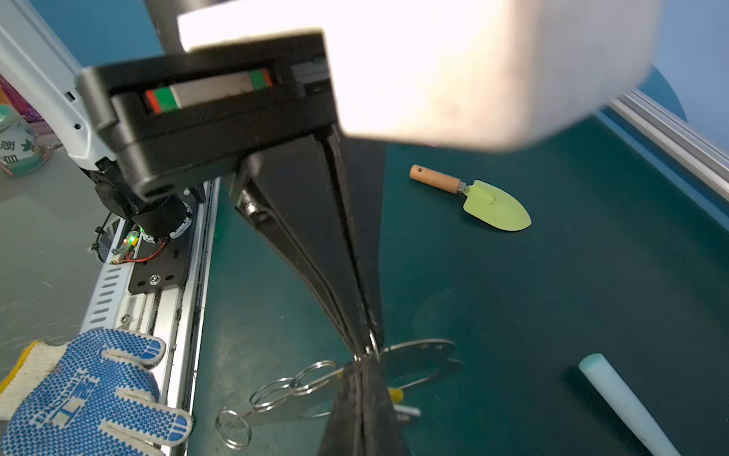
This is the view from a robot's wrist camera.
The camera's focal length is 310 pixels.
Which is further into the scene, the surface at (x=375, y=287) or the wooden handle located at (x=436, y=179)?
wooden handle located at (x=436, y=179)
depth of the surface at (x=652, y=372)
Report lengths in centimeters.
34.4
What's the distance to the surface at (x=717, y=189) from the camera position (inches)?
16.0
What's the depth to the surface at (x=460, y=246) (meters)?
0.433
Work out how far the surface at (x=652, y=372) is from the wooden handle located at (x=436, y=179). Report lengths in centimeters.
31.6
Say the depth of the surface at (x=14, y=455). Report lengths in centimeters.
29.6
